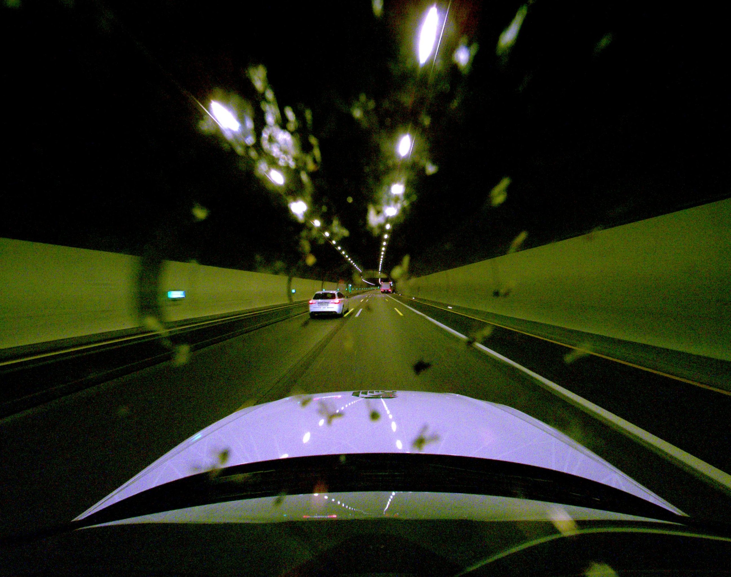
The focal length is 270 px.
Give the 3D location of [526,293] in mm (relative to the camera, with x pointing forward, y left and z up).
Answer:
(12056, -6848, -279)

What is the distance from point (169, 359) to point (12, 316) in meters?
5.76

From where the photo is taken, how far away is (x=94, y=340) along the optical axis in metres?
8.25

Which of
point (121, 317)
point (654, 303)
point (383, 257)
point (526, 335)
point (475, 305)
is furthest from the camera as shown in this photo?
point (383, 257)

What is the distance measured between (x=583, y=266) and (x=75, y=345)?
15.3 meters

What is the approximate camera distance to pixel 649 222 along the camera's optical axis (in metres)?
6.49

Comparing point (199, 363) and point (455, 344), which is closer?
point (199, 363)

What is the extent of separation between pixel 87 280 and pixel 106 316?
4.70 ft

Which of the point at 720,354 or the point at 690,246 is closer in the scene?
the point at 720,354

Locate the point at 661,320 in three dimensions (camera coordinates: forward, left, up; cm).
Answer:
(624, -664, -76)

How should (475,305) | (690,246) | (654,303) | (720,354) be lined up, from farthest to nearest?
1. (475,305)
2. (654,303)
3. (690,246)
4. (720,354)

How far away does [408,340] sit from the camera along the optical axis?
7.98 m

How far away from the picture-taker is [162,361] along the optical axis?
233 inches

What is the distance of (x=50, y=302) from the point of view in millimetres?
8524

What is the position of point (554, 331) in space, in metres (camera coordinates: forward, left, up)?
(8.53, -5.75, -1.37)

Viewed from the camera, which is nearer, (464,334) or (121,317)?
(464,334)

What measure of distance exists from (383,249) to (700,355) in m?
37.8

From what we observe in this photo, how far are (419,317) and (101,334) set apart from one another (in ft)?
41.1

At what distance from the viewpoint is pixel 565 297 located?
9557 mm

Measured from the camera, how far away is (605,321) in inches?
303

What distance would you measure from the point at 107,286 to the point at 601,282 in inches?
668

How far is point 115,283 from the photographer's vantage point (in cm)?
1068

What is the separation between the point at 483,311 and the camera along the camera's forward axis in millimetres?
15707
